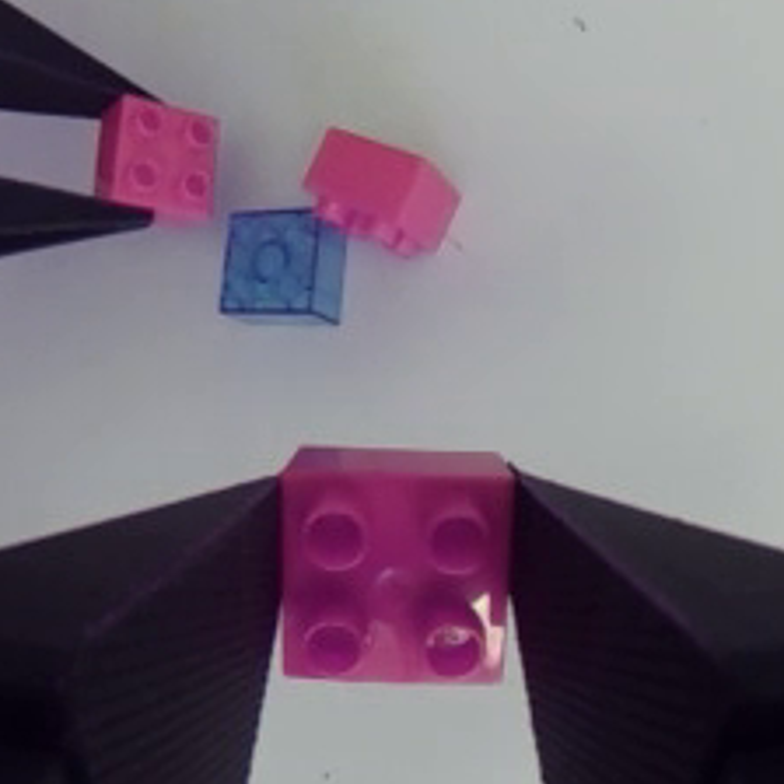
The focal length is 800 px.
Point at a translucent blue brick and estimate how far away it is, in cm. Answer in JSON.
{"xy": [285, 250], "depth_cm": 22.7}
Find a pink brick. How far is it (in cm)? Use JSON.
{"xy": [393, 516], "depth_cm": 10.2}
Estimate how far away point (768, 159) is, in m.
0.202
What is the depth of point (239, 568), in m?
0.084
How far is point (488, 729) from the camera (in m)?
0.195
